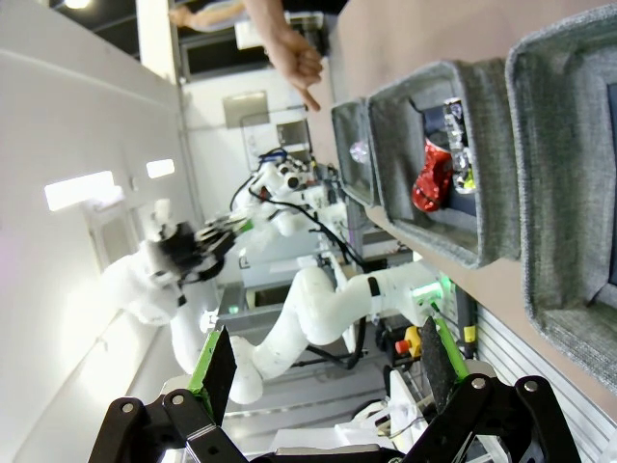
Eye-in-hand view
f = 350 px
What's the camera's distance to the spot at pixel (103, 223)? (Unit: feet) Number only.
8.2

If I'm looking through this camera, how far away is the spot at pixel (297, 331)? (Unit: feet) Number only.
2.9

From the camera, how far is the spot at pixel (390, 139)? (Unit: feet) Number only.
1.9

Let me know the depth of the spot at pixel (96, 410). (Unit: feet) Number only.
6.0

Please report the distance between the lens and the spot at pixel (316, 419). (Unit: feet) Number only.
11.2

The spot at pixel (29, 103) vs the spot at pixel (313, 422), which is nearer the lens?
spot at pixel (29, 103)

